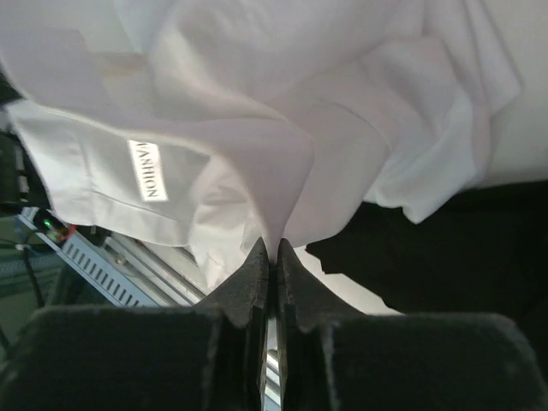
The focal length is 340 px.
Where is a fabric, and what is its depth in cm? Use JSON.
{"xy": [358, 117], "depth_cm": 25.9}
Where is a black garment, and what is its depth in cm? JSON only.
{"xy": [476, 257], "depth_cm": 27.8}
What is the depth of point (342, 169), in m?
0.244
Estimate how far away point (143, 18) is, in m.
0.389
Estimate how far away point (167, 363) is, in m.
0.030
